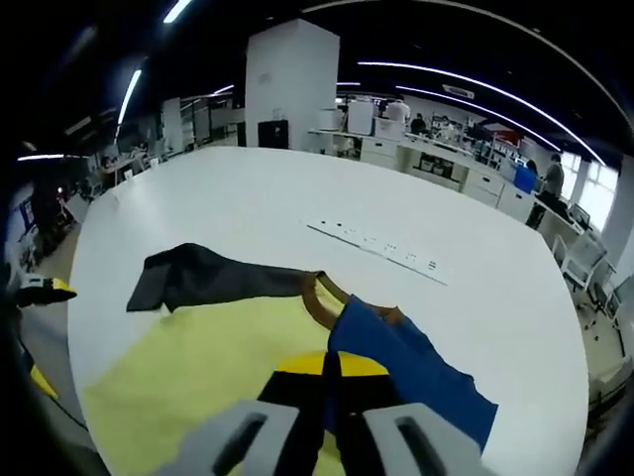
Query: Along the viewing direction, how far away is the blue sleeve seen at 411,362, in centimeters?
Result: 18.6cm
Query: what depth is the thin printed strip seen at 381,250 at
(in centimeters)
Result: 37.1cm
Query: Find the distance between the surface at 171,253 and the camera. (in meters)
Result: 0.281m
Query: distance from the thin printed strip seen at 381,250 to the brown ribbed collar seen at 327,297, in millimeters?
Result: 155mm
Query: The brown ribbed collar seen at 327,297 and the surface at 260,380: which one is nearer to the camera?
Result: The surface at 260,380
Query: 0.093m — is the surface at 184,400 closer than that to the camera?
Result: Nope
